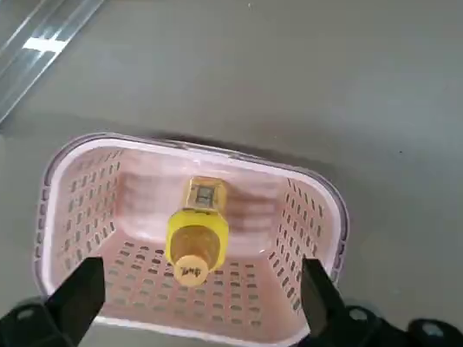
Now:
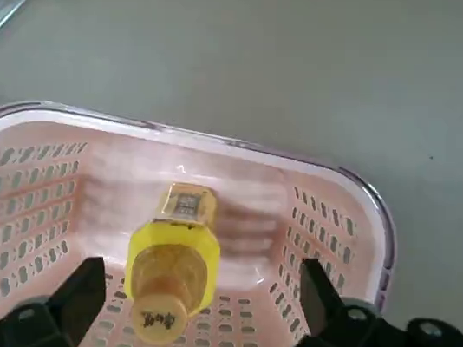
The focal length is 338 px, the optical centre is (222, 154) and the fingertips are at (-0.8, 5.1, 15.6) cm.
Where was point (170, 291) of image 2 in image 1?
[197, 255]
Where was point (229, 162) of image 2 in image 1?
[234, 166]
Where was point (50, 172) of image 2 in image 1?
[103, 172]
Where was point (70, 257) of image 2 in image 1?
[116, 234]
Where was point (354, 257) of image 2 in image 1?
[322, 232]
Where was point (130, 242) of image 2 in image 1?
[168, 223]
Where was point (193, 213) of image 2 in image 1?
[210, 202]
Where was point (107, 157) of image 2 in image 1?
[141, 158]
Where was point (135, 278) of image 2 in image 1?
[173, 246]
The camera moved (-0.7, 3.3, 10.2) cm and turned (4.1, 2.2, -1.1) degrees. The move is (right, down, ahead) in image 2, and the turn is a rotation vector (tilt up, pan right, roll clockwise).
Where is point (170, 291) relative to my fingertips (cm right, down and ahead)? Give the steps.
In image 1: (197, 255)
Lens distortion: small
Corrected for the turn = (197, 255) rotated by (-4.1, -2.2, 1.1) degrees = (181, 282)
Parallax in x = 181 - 170 = 11 px
Pixels from centre = 181 - 222 = -41 px
Depth = (focal length * move right - pixels from centre * move ahead) / parallax = (338 * (-0.7) - (-41) * 10.2) / 11 = (-236.6 - (-418.2)) / 11 = 181.6 / 11 = 16.5 cm
Right of the camera = (x - centre x) * depth / focal length = (170 - 222) * 16.5 / 338 = -2.5 cm
Down from the camera = (y - centre y) * depth / focal length = (291 - 154) * 16.5 / 338 = 6.7 cm
From the fingertips = (right, down, depth) - fingertips = (-2.5, 6.7, 16.5) - (-0.8, 5.1, 15.6) = (-1.7, 1.6, 0.9) cm
Between the fingers? maybe
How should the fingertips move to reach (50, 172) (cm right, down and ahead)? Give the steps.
In image 1: (103, 172)
Lens distortion: small
Corrected for the turn = (103, 172) rotated by (-4.1, -2.2, 1.1) degrees = (87, 194)
Parallax in x = 87 - 50 = 37 px
Pixels from centre = 87 - 222 = -135 px
Depth = (focal length * move right - pixels from centre * move ahead) / parallax = (338 * (-0.7) - (-135) * 10.2) / 37 = (-236.6 - (-1377)) / 37 = 1140.4 / 37 = 30.8 cm
Right of the camera = (x - centre x) * depth / focal length = (50 - 222) * 30.8 / 338 = -15.7 cm
Down from the camera = (y - centre y) * depth / focal length = (172 - 154) * 30.8 / 338 = 1.6 cm
From the fingertips = (right, down, depth) - fingertips = (-15.7, 1.6, 30.8) - (-0.8, 5.1, 15.6) = (-14.9, -3.5, 15.2) cm
Between the fingers? no
